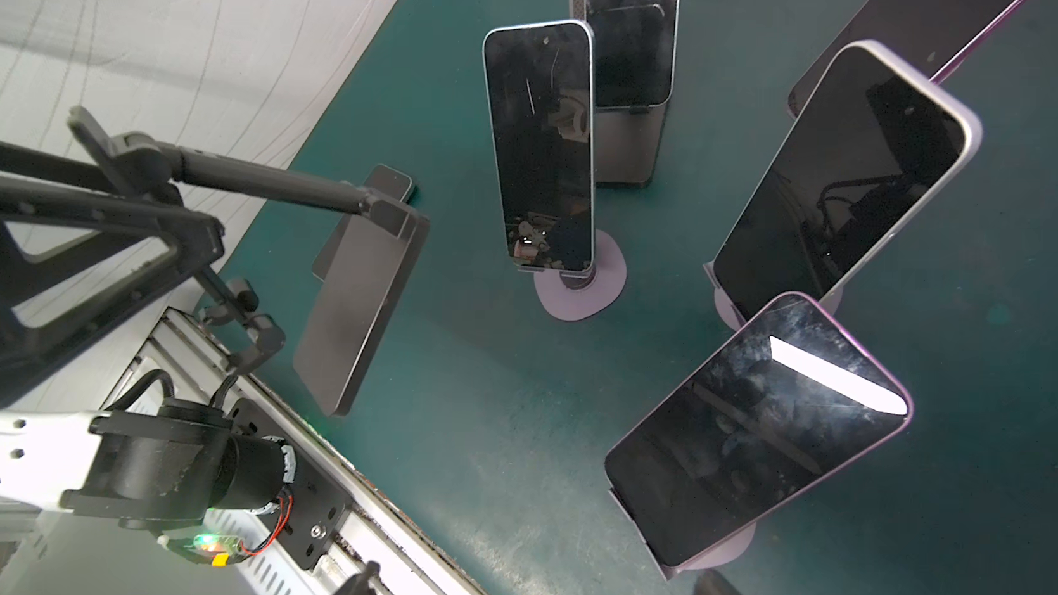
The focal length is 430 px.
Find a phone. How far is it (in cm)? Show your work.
Location: (789, 404)
Endpoints: (621, 506), (862, 348)
Apparent size = √((862 − 621)² + (506 − 348)²) = 288 px
True size ≈ 14.4 cm
Distance = focal length × true size / apparent size = 430 × 14.4 / 288 = 21.5 cm
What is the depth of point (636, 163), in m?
0.39
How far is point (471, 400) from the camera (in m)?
0.39
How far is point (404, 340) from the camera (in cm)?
43.2
